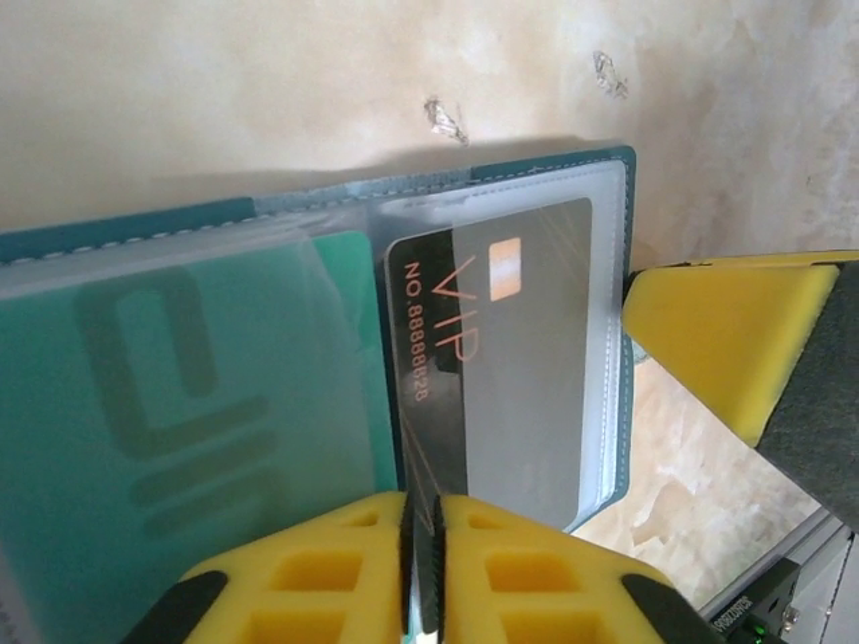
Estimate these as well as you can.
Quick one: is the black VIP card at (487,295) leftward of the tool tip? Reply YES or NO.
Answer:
NO.
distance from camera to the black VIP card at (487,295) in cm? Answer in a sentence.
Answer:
The distance from the camera to the black VIP card at (487,295) is 10.2 centimeters.
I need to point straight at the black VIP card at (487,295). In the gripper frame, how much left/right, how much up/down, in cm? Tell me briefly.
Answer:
Move the gripper 1.2 centimeters right and 3.3 centimeters up.
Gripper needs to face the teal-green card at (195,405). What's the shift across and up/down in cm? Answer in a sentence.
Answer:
Depth aside, aligning with the teal-green card at (195,405) needs a move of 3.0 centimeters left and 3.3 centimeters up.
